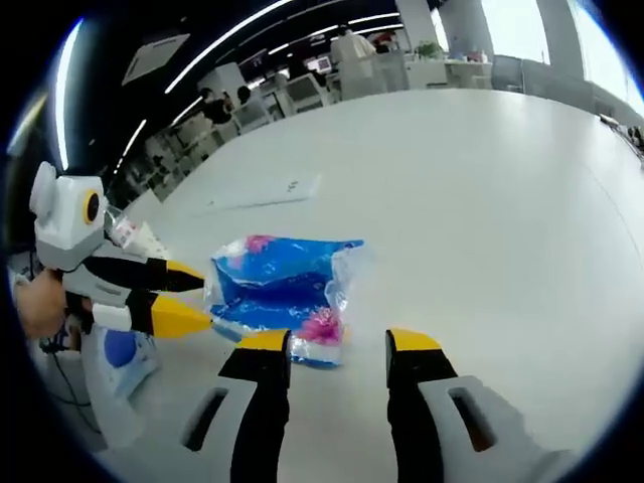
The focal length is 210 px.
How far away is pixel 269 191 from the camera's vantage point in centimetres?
32.1

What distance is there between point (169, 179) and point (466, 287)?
5.409m

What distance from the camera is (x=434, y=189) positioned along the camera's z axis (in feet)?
0.675

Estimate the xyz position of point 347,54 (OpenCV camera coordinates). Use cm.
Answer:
(15.5, -198.5, 171.9)

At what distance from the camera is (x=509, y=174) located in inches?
7.20

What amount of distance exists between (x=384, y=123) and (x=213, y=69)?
19.157ft

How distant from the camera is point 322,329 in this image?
0.137 meters

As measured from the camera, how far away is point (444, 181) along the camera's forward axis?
0.687 ft

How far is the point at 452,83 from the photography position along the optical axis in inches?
86.21

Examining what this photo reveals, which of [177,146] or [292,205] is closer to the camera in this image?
[292,205]

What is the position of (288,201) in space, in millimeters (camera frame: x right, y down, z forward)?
(-60, -45, 278)

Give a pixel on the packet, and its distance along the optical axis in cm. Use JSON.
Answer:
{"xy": [277, 292], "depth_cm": 15.8}

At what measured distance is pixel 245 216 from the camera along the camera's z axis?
29.1 centimetres

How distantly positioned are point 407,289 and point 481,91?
0.756m

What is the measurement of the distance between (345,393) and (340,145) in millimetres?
365

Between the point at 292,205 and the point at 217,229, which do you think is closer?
the point at 292,205

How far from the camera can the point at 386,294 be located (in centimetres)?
14.6

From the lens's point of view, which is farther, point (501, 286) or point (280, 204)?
point (280, 204)
